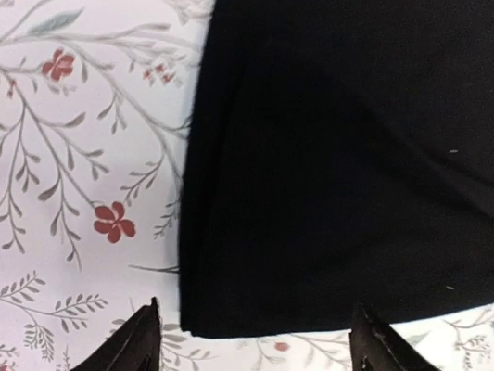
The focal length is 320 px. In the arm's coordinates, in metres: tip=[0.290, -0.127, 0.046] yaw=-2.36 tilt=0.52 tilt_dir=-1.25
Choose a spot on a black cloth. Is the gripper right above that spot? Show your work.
Black cloth: pixel (370, 161)
Where the gripper would land: (232, 278)
Gap right in the image ≈ 0.071 m
Gap up in the image ≈ 0.053 m
Image right, in the arm's axes = (cos(yaw), sin(yaw)) = (cos(-2.36), sin(-2.36)) = (-0.710, -0.704)
Image up, in the arm's axes = (-sin(yaw), cos(yaw)) = (0.704, -0.710)
Move = gap right · image right + gap up · image up = 0.071 · (-0.710, -0.704) + 0.053 · (0.704, -0.710) = (-0.013, -0.088) m
Target = tip + move = (0.290, -0.127) + (-0.013, -0.088) = (0.277, -0.215) m
Length of the move = √((-0.013)² + (-0.088)²) = 0.089 m
Lined up (within 0.02 m)? 0.089 ≥ 0.02, so no
